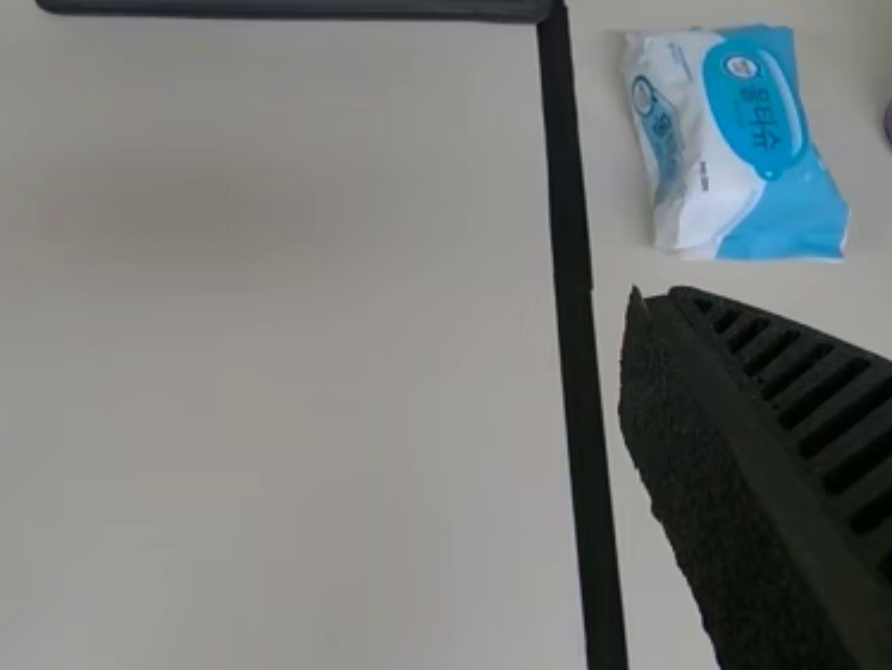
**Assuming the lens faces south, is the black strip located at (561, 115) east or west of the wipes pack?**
East.

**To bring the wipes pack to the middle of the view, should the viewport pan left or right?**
Right.

